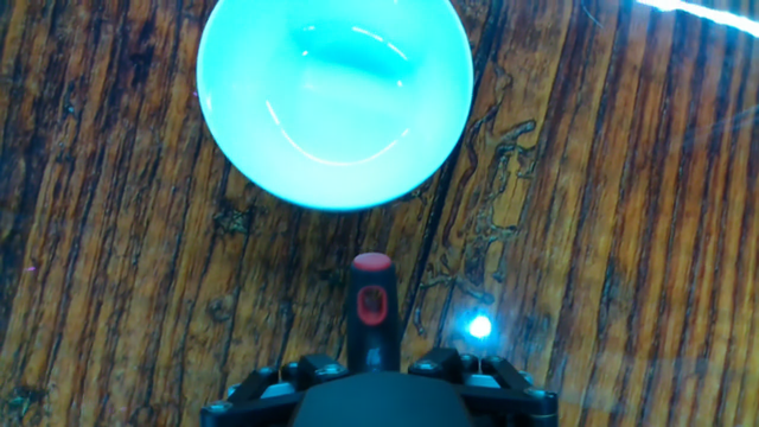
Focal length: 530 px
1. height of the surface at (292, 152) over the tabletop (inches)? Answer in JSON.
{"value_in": 0.8}
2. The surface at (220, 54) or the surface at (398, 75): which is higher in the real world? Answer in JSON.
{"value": "surface at (220, 54)"}
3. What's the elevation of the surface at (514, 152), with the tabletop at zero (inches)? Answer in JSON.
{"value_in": 0.0}
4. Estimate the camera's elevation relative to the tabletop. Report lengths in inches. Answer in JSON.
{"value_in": 14.7}
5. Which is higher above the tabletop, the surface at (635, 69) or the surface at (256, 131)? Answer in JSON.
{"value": "surface at (256, 131)"}
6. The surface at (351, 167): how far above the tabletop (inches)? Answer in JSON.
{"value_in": 0.6}
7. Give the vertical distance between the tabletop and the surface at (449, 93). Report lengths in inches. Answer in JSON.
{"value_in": 2.2}
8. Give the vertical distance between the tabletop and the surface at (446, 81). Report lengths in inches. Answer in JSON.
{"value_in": 2.1}
